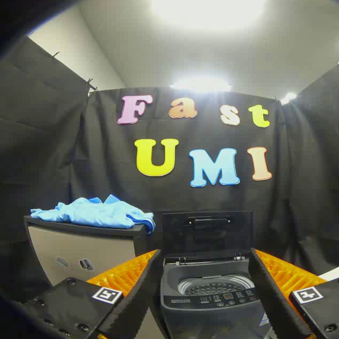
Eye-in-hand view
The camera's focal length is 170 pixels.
Prompt: In terms of distance to the camera, which is greater: the spot at pixel 160,148 or the crumpled light-blue clothes at pixel 93,213? Return JSON.
Response: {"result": "spot at pixel 160,148"}

Prompt: How much farther off is the spot at pixel 151,78 than the spot at pixel 337,241 in metres? Return JSON.
Response: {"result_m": 2.06}

Prompt: Estimate how far the spot at pixel 166,61 lies from the crumpled light-blue clothes at pixel 93,213 in the physical scene. Measure in metres. Return JSON.
Response: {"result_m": 2.72}

Prompt: Depth reading at the beige cabinet at pixel 83,253 in metres? Return JSON.
Response: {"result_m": 0.36}

